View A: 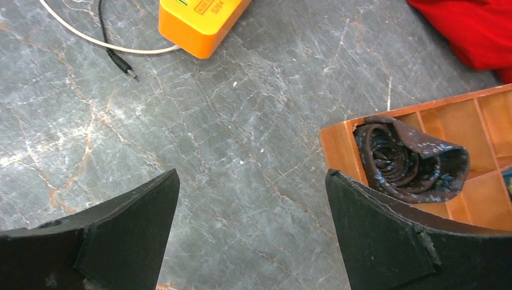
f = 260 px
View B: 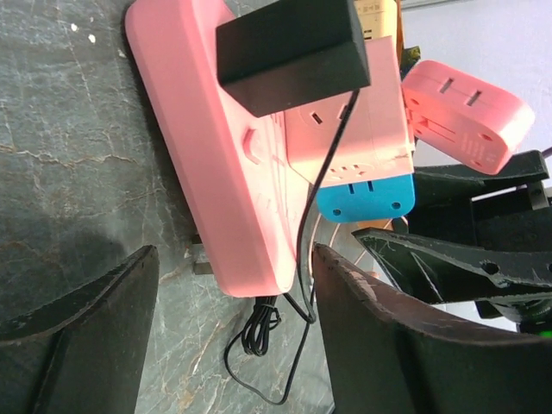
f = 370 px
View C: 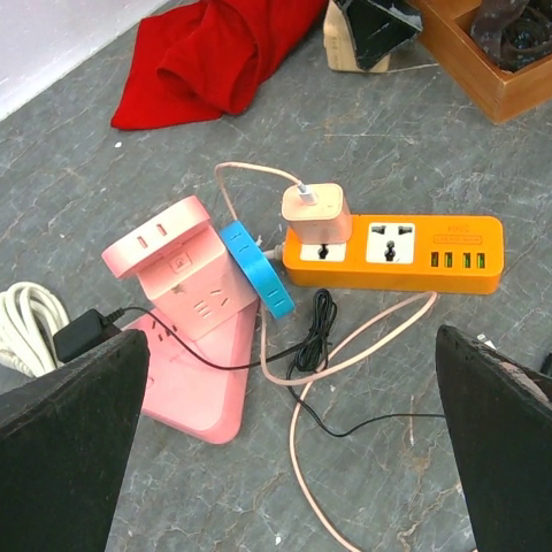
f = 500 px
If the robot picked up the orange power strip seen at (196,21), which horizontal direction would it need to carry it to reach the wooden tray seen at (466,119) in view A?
Right.
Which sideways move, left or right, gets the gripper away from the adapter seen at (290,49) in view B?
Left.
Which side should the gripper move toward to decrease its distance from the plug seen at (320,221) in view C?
Right.
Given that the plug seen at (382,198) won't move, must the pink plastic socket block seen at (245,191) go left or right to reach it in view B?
Right.
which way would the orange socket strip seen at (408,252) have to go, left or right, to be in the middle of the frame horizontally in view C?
Left.
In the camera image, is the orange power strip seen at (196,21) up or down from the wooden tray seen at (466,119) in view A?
Up.
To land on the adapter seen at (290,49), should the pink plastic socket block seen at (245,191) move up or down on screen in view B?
Up.
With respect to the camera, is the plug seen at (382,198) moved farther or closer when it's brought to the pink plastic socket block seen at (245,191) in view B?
Closer.
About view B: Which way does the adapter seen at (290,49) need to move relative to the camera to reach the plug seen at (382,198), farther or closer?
Farther.
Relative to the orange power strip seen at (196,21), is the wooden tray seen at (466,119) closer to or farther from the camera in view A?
Farther.
